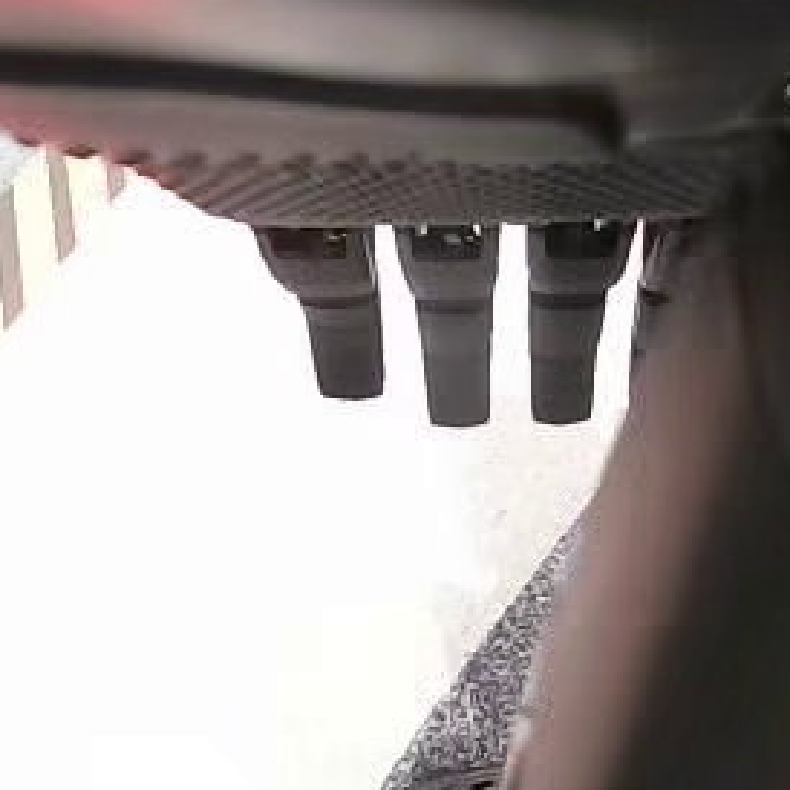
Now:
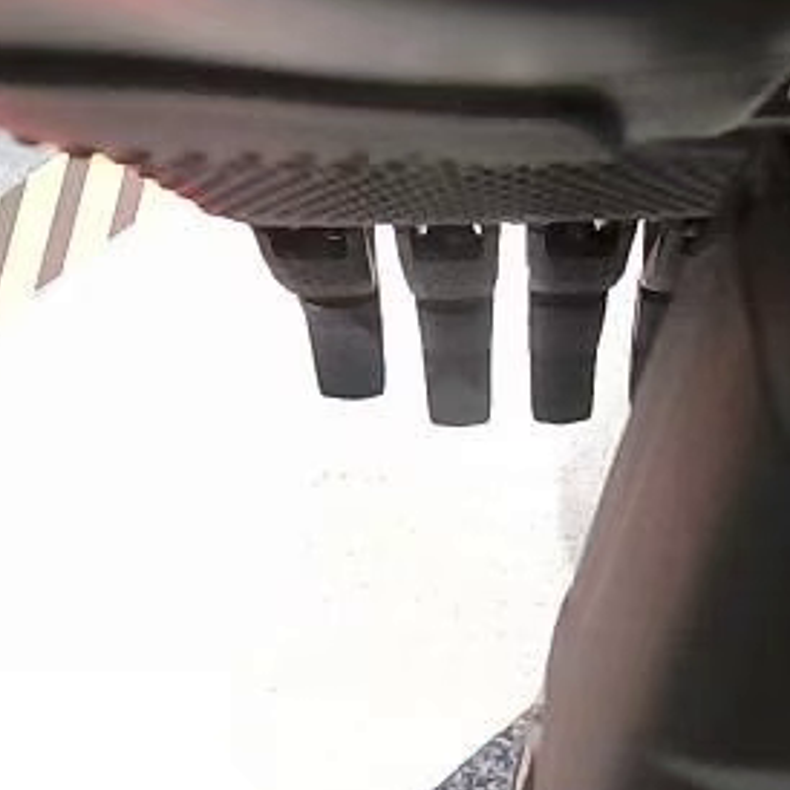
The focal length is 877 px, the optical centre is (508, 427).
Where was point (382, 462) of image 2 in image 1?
[107, 728]
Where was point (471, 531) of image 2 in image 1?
[211, 760]
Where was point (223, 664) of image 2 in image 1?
out of view
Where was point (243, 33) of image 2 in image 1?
on the gripper
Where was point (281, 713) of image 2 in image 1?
out of view
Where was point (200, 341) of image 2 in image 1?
out of view
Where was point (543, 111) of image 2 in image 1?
on the gripper
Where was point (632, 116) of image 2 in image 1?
on the gripper
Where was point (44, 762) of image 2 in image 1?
out of view
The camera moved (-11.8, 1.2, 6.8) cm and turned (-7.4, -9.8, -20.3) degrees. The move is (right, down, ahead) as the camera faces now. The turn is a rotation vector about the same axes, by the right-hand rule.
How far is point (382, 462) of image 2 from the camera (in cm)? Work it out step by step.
Same point in image 1: (107, 728)
Lens distortion: small
Corrected for the turn = (107, 728) rotated by (7.4, 9.8, 20.3) degrees = (230, 476)
Disparity in x = 230 - 382 = -152 px
Pixels from centre = 230 - 508 = -278 px
Depth = (focal length * move right - pixels from centre * move ahead) / disparity = (877 * (-11.8) - (-278) * 6.8) / (-152) = (-10348.6 - (-1890.4)) / (-152) = -8458.2 / (-152) = 55.6 cm
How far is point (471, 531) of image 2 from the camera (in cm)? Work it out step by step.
Same point in image 1: (211, 760)
Lens distortion: small
Corrected for the turn = (211, 760) rotated by (7.4, 9.8, 20.3) degrees = (305, 538)
Disparity in x = 305 - 471 = -166 px
Pixels from centre = 305 - 508 = -203 px
Depth = (focal length * move right - pixels from centre * move ahead) / disparity = (877 * (-11.8) - (-203) * 6.8) / (-166) = (-10348.6 - (-1380.4)) / (-166) = -8968.2 / (-166) = 54.0 cm
